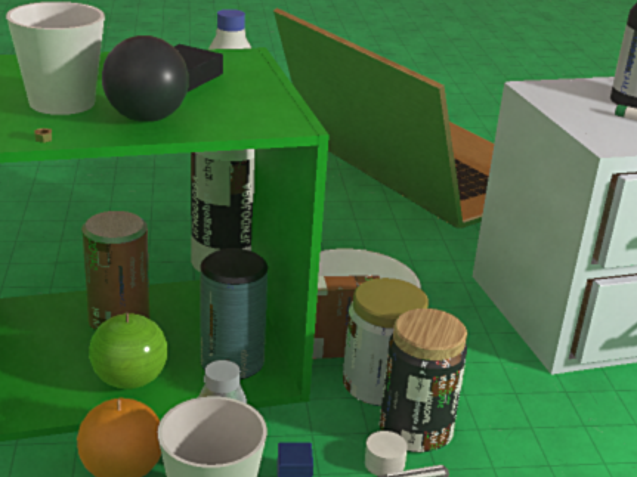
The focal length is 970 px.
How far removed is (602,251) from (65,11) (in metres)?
0.562

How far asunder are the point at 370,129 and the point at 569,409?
539 mm

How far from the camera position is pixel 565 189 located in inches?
38.70

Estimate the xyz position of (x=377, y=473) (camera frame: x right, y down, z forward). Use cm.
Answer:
(5.4, 21.5, 88.5)

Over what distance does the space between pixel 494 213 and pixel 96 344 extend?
0.487 metres

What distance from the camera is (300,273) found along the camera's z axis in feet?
3.053

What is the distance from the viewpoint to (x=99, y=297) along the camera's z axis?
101.0 cm

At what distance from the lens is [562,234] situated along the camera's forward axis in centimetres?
99.6

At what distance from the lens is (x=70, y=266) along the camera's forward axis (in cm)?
117.3

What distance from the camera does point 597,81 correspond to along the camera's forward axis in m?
1.113

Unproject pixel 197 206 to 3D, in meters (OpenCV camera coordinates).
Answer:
(-0.142, -0.038, 1.142)

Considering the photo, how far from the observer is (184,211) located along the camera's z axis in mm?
1315

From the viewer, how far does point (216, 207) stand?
3.694 feet

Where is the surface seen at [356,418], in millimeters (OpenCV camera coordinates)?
(38, 178, 956)

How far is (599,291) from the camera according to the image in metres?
0.985
